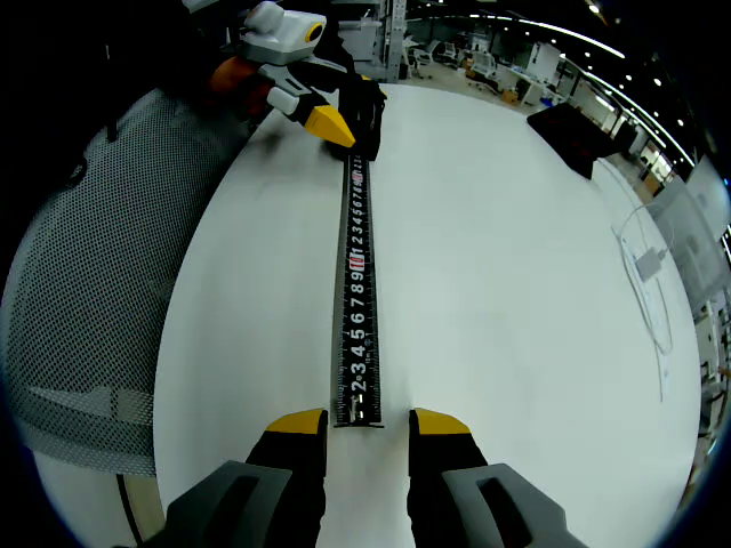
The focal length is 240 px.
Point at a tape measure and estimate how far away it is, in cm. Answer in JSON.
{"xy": [356, 370], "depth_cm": 12.3}
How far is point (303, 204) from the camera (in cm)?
19.4
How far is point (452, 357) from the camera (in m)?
0.143
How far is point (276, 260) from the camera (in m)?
0.168
